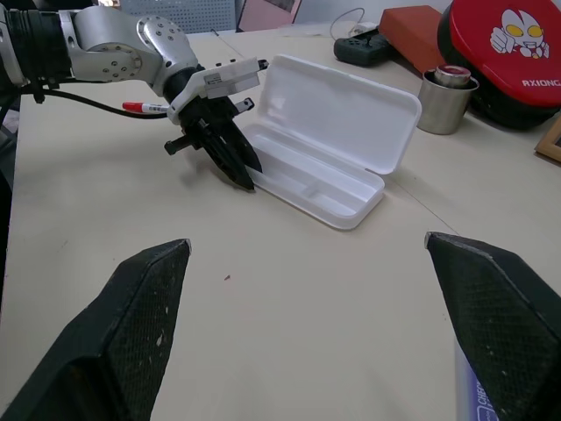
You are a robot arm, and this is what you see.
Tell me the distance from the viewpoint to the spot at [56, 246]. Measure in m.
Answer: 0.321 meters
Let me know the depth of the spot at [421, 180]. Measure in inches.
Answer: 17.3 inches
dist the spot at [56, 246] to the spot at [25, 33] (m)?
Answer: 0.190 meters
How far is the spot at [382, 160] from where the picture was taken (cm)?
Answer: 41.5 centimeters
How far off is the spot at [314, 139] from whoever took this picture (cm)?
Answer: 46.4 centimeters
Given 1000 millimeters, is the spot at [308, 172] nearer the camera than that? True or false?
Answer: true
